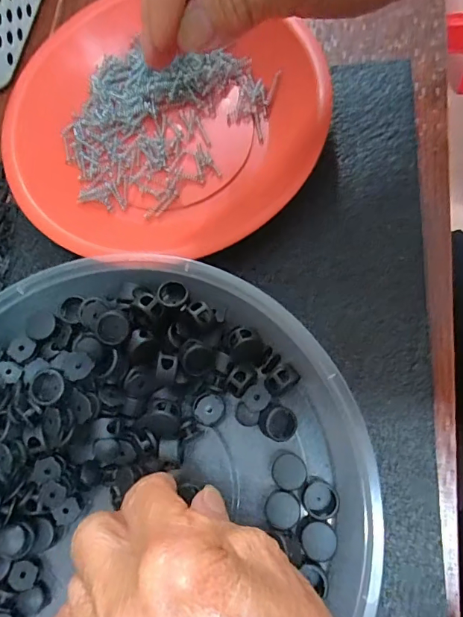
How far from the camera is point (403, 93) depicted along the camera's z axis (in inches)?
10.66

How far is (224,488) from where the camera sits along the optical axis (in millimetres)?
224

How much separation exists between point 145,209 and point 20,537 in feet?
0.617

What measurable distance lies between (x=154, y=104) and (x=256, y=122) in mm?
67

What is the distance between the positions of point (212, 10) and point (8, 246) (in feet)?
0.617

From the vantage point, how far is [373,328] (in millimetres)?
237

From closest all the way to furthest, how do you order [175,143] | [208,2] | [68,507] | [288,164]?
[208,2] < [68,507] < [288,164] < [175,143]

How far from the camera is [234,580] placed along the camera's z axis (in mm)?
133

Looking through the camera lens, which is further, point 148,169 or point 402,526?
point 148,169

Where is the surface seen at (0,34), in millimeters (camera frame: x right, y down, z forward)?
(-159, -188, 303)

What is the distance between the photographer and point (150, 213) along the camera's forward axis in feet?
0.889

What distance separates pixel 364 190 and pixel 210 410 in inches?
6.10

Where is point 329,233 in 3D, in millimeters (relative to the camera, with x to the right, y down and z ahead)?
(57, -44, 255)

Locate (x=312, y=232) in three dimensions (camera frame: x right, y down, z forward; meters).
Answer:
(0.047, -0.045, 0.255)

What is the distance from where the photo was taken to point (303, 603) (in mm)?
140

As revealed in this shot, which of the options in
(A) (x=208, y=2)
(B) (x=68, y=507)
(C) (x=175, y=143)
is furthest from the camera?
(C) (x=175, y=143)

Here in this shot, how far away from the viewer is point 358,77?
0.278m

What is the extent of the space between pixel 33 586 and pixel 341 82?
334 millimetres

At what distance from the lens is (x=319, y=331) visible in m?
0.243

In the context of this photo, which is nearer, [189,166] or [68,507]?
[68,507]

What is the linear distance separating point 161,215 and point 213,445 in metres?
0.140

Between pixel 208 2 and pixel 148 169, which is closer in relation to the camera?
pixel 208 2

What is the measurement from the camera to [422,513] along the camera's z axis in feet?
0.686
